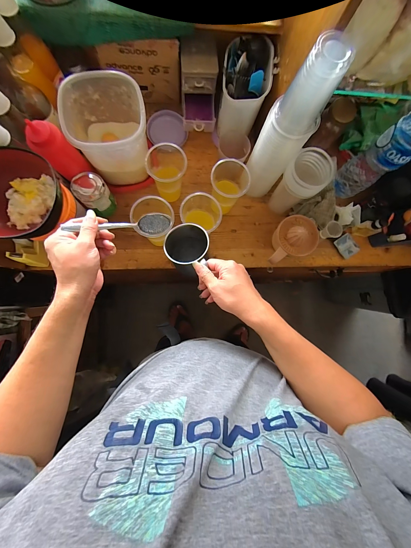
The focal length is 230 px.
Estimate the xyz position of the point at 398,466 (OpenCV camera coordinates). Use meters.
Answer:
(0.195, 0.194, 0.231)

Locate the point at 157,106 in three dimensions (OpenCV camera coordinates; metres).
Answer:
(-0.140, -0.488, 0.666)

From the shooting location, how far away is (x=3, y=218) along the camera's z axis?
0.417 meters

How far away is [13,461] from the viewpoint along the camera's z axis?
26.1 cm

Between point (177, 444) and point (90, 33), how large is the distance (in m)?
0.740

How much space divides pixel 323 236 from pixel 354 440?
0.469 m

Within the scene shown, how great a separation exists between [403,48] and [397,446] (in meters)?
0.578

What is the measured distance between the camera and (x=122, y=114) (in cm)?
57.1

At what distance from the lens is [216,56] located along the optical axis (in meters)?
0.543

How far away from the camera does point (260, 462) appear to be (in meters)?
0.191

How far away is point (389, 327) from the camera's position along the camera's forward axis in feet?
5.065

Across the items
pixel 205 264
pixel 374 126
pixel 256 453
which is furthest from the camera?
pixel 374 126

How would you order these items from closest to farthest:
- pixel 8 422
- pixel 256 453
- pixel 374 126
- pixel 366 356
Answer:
pixel 256 453, pixel 8 422, pixel 374 126, pixel 366 356

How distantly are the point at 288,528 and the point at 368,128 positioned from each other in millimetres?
826

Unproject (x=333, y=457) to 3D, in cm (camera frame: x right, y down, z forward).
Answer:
(10.7, 15.4, 19.1)

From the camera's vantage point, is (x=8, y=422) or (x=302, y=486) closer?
(x=302, y=486)

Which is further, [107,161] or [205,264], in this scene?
[107,161]

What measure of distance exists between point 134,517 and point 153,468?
32mm

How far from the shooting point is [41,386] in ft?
0.982

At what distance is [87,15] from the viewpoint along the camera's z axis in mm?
452

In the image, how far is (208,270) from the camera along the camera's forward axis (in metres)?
0.396

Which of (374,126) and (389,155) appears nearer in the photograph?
(389,155)

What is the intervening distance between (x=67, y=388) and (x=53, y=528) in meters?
0.207
